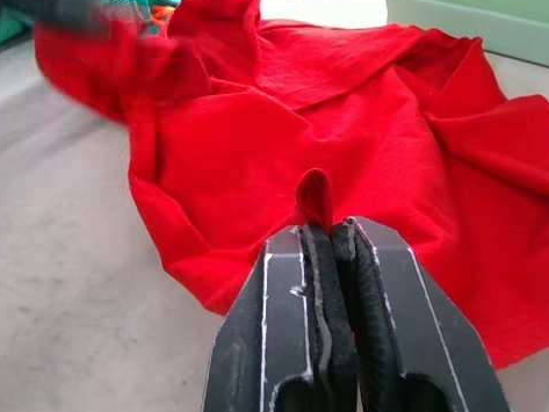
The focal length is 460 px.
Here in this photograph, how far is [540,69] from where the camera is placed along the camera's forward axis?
0.324 m

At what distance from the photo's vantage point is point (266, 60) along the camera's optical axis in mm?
339

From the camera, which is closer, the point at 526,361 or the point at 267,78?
the point at 526,361

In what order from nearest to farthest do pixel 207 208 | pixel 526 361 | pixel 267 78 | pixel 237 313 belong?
pixel 237 313, pixel 526 361, pixel 207 208, pixel 267 78

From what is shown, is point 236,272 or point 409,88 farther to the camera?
point 409,88

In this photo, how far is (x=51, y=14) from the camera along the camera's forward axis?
25.9cm

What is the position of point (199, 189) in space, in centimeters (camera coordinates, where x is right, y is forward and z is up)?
(-4.1, 24.8, 0.9)

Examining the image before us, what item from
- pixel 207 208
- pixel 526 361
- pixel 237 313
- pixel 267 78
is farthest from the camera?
pixel 267 78

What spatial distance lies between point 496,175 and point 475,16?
0.568ft

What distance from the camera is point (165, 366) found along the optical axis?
0.633 feet

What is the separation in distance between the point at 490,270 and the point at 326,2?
1.130 ft

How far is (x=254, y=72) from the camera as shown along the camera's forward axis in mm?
328

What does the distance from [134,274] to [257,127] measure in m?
0.105

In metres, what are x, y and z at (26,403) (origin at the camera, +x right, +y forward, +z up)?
(-0.101, 0.189, -0.080)

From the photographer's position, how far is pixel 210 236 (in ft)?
0.740

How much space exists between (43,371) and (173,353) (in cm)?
5.6

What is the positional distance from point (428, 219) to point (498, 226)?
0.048m

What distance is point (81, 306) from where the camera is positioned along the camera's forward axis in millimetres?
219

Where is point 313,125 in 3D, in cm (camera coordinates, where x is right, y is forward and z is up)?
(2.4, 27.6, 4.9)

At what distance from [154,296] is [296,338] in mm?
168

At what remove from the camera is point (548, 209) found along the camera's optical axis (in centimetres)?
21.1

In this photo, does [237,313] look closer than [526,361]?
Yes

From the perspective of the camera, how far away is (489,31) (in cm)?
33.6
